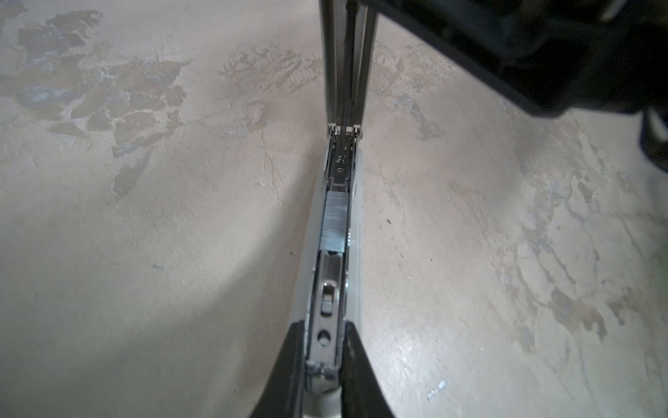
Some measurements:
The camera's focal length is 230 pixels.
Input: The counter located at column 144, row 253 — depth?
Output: Its depth is about 140 mm.
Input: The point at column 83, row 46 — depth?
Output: Its depth is about 186 mm.
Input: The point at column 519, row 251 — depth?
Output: Its depth is about 191 mm.
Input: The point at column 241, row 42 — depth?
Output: Its depth is about 220 mm.
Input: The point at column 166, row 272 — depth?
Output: Its depth is about 139 mm.
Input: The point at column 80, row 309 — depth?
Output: Its depth is about 125 mm.
